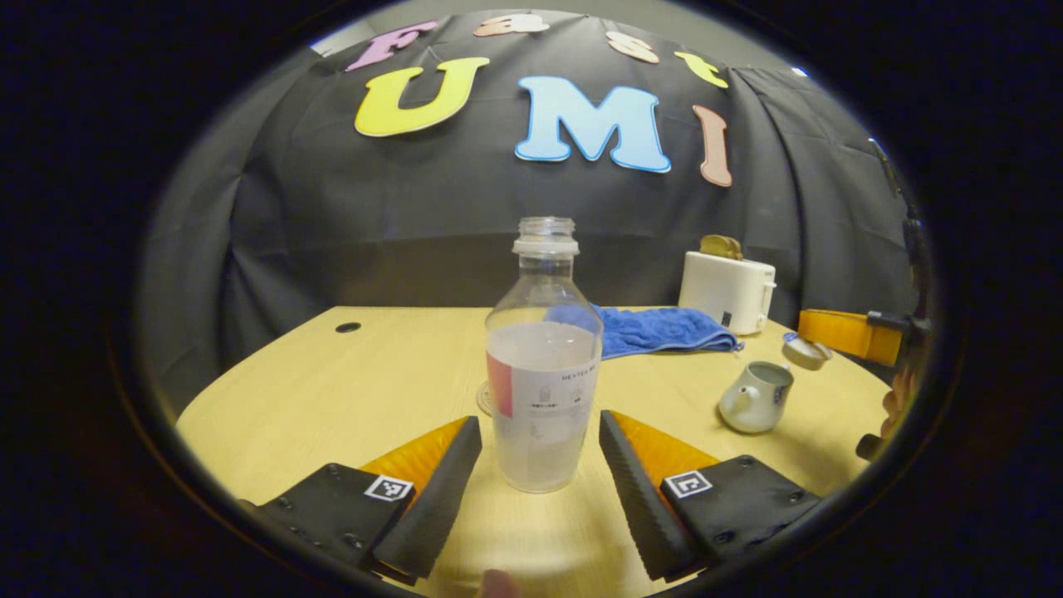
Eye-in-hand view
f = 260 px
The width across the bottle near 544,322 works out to 0.054 m.
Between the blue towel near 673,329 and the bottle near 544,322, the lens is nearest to the bottle.
